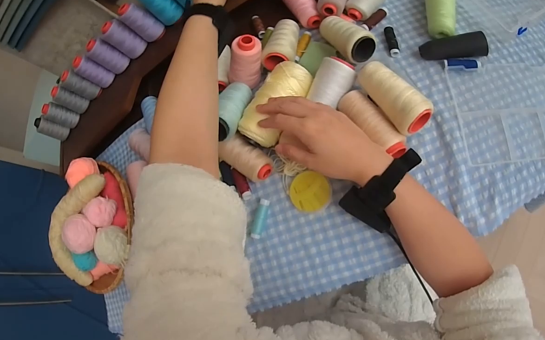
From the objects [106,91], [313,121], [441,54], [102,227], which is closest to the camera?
[313,121]

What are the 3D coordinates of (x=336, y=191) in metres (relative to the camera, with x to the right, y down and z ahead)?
(0.092, 0.030, 0.399)

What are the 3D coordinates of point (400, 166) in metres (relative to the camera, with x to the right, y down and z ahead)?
(0.147, -0.006, 0.308)

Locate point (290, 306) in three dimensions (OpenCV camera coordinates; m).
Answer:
(0.037, 0.291, 0.558)

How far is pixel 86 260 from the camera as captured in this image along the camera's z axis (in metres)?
0.47

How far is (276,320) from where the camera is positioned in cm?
56.8

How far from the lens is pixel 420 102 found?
30.2cm

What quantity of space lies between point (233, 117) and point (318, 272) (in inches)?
9.99

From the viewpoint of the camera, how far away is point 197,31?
1.050ft

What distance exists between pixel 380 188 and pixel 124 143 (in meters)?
0.59

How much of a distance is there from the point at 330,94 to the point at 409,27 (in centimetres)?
20.4

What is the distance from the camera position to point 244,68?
443mm

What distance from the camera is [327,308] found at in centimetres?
56.3

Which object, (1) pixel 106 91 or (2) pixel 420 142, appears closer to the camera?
(2) pixel 420 142

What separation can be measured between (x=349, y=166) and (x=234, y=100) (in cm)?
20.9

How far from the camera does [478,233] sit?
0.30 metres

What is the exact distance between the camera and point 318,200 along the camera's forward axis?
0.40 meters

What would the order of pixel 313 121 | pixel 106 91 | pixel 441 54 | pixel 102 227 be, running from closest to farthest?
1. pixel 313 121
2. pixel 441 54
3. pixel 102 227
4. pixel 106 91

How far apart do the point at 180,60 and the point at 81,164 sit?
1.177 ft

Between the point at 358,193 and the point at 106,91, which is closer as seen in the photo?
the point at 358,193

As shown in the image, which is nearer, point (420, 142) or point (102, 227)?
point (420, 142)

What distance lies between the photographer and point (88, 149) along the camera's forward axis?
57.2 cm

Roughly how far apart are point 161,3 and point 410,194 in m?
0.53
